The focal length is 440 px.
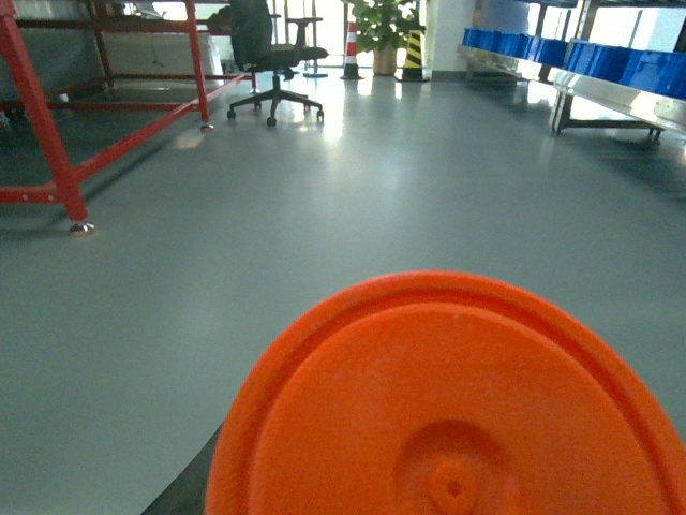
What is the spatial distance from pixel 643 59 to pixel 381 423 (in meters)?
2.245

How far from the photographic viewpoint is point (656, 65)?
170.4cm

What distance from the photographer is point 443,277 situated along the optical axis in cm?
7.8

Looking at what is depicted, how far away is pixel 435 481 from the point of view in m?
0.085

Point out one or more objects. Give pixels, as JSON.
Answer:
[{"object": "round orange plastic disc", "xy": [450, 408]}]

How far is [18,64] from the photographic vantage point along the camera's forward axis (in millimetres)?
1165

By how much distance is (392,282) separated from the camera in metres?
0.080

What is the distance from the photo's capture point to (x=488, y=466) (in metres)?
0.087

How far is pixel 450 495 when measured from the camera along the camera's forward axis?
3.30 inches

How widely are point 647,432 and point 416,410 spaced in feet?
0.133

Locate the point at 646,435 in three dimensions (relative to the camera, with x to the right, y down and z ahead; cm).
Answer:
(5.2, 2.9, 7.5)

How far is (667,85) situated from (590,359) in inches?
82.59

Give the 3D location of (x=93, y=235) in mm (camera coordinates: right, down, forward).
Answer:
(-861, -106, 1442)

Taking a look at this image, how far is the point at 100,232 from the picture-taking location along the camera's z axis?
1458mm

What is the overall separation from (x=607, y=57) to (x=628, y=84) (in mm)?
266
